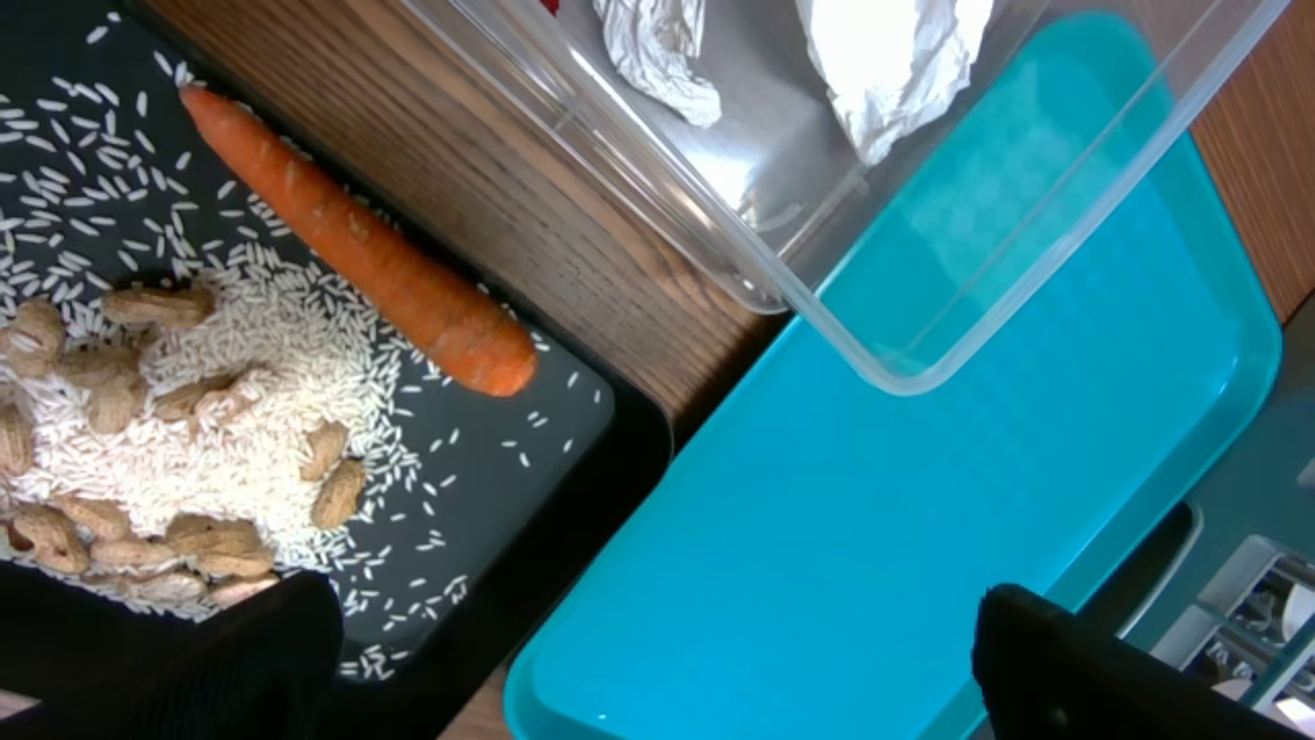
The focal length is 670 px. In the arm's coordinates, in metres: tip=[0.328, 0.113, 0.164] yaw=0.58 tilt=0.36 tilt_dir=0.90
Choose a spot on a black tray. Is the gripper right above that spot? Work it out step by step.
Black tray: at (527, 558)
Going straight down, the gripper lands at: (513, 335)
Offset right in the image ≈ 0.002 m
Offset up in the image ≈ -0.102 m
Image right, in the arm's axes = (cos(yaw), sin(yaw)) = (cos(0.58), sin(0.58)) = (0.836, 0.548)
Image up, in the arm's axes = (-sin(yaw), cos(yaw)) = (-0.548, 0.836)
Move = offset right * image right + offset up * image up = 0.002 * (0.836, 0.548) + (-0.102) * (-0.548, 0.836) = (0.058, -0.084) m
Goal = tip + move = (0.328, 0.113) + (0.058, -0.084) = (0.386, 0.029) m
Distance to move = sqrt(0.058^2 + (-0.084)^2) = 0.102 m
Lined up (within 0.02 m)? 0.102 >= 0.02, so no
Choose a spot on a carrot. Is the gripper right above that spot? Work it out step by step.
Carrot: at (440, 311)
Going straight down, the gripper lands at: (513, 335)
Offset right in the image ≈ -0.022 m
Offset up in the image ≈ 0.010 m
Image right, in the arm's axes = (cos(yaw), sin(yaw)) = (cos(0.58), sin(0.58)) = (0.836, 0.548)
Image up, in the arm's axes = (-sin(yaw), cos(yaw)) = (-0.548, 0.836)
Move = offset right * image right + offset up * image up = -0.022 * (0.836, 0.548) + 0.010 * (-0.548, 0.836) = (-0.024, -0.004) m
Goal = tip + move = (0.328, 0.113) + (-0.024, -0.004) = (0.304, 0.109) m
Distance to move = sqrt((-0.024)^2 + (-0.004)^2) = 0.024 m
Lined up (within 0.02 m)? 0.024 >= 0.02, so no
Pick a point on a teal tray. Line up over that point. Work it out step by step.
Teal tray: at (765, 617)
Going straight down, the gripper lands at: (513, 335)
Offset right in the image ≈ 0.121 m
Offset up in the image ≈ -0.169 m
Image right, in the arm's axes = (cos(yaw), sin(yaw)) = (cos(0.58), sin(0.58)) = (0.836, 0.548)
Image up, in the arm's axes = (-sin(yaw), cos(yaw)) = (-0.548, 0.836)
Move = offset right * image right + offset up * image up = 0.121 * (0.836, 0.548) + (-0.169) * (-0.548, 0.836) = (0.194, -0.075) m
Goal = tip + move = (0.328, 0.113) + (0.194, -0.075) = (0.522, 0.038) m
Distance to move = sqrt(0.194^2 + (-0.075)^2) = 0.208 m
Lined up before moving (within 0.02 m)? 0.208 >= 0.02, so no
